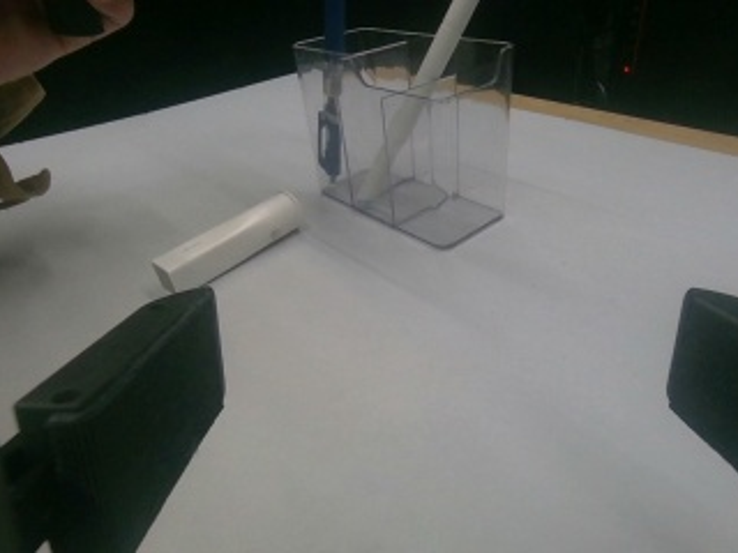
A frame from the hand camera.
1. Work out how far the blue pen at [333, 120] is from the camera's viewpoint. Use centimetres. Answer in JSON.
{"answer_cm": 31.2}
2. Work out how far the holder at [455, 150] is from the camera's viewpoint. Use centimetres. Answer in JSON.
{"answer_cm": 26.1}
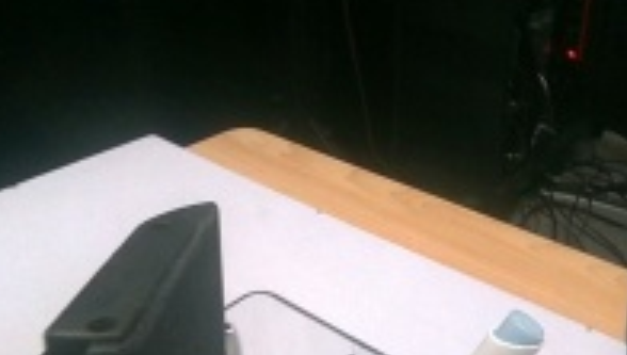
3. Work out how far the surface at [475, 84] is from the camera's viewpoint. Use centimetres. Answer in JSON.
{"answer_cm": 159.3}
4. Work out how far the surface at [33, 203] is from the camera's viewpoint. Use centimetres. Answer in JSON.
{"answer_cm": 51.2}
